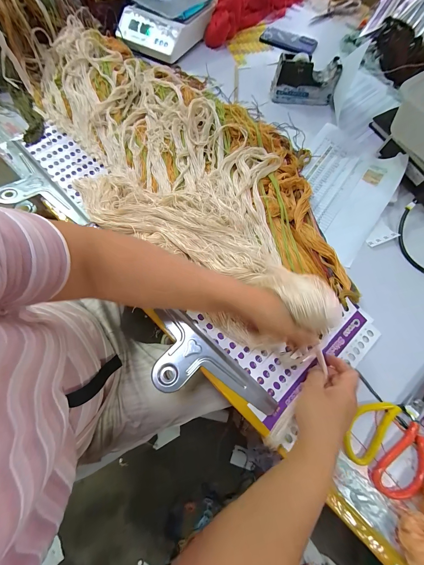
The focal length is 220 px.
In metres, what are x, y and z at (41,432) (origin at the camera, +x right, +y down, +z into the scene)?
(-0.183, 0.160, 0.236)

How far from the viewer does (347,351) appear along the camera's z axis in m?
0.362

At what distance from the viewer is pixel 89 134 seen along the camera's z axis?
488 millimetres

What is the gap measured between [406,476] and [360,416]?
0.089m

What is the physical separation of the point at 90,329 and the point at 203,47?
2.762 ft

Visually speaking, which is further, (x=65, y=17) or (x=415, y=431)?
(x=65, y=17)

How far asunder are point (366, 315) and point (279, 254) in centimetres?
18.4

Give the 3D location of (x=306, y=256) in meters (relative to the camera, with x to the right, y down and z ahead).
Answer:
(0.169, -0.047, 0.396)

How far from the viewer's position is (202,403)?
43.8cm

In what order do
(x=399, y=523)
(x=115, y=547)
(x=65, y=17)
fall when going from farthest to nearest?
(x=115, y=547) → (x=65, y=17) → (x=399, y=523)

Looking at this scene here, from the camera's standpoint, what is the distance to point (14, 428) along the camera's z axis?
205 millimetres

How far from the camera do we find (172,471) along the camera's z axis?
2.606 feet

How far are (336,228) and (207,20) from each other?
0.720m

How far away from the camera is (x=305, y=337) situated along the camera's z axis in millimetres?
299

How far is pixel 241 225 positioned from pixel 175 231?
11.5 cm

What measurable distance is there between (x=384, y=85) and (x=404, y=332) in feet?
2.186

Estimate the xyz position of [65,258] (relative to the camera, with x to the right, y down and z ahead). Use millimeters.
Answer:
(-149, -25, 225)

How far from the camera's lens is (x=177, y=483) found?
77.1 centimetres

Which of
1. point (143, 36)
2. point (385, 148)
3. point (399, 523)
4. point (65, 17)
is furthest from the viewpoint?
point (143, 36)

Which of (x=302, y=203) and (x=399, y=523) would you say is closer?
(x=399, y=523)

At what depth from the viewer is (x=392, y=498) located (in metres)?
0.294

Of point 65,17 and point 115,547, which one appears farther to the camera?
point 115,547

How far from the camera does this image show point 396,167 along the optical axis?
1.551 ft
